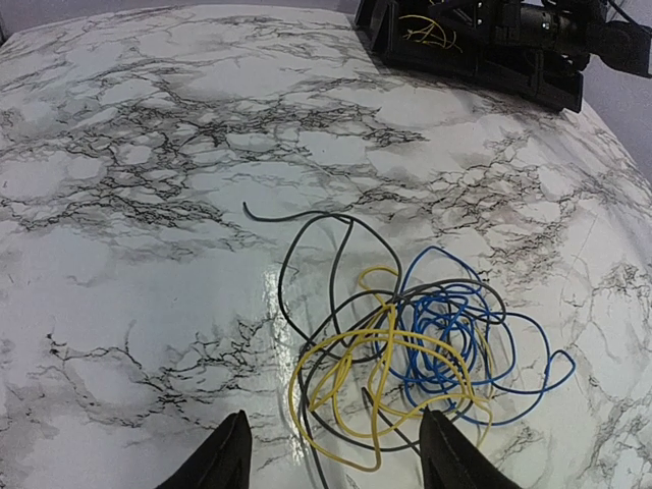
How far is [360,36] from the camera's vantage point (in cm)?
41.2

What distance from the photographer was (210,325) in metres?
0.177

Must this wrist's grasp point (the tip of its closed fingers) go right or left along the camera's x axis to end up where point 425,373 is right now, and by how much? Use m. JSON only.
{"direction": "right", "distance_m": 0.053}

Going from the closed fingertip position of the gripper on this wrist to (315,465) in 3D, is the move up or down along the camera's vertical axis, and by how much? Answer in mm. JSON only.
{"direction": "down", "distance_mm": 55}

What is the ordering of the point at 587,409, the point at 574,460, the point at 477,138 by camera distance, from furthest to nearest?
the point at 477,138 > the point at 587,409 > the point at 574,460

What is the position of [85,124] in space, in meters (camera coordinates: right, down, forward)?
(-0.215, -0.110, 0.231)

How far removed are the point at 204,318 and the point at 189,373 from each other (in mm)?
32

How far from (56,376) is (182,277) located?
0.097 m

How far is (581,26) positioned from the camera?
25.9 cm

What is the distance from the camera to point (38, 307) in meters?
0.153

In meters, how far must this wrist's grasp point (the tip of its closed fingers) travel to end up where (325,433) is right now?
0.079

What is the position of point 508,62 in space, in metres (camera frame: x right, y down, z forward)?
(0.268, -0.287, 0.422)

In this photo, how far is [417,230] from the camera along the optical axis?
0.803 feet

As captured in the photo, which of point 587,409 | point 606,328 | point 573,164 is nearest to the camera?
point 587,409

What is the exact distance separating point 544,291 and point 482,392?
11.2cm

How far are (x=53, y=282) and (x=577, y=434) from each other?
0.370 m

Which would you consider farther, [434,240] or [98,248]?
[434,240]

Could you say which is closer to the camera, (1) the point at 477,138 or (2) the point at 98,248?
(2) the point at 98,248

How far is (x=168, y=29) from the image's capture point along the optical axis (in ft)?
1.107

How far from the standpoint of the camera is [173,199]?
0.700ft

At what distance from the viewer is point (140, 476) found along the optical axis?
0.416 feet

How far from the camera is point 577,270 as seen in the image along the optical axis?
26.9 cm

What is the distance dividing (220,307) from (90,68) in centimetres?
31.7

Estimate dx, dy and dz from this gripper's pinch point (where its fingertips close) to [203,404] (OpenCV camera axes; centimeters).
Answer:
(-6.7, 2.5, 6.2)

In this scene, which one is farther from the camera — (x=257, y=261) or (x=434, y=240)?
(x=434, y=240)

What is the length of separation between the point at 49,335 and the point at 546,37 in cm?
51.7

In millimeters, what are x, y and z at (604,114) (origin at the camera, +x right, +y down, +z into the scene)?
(618, -311, 570)
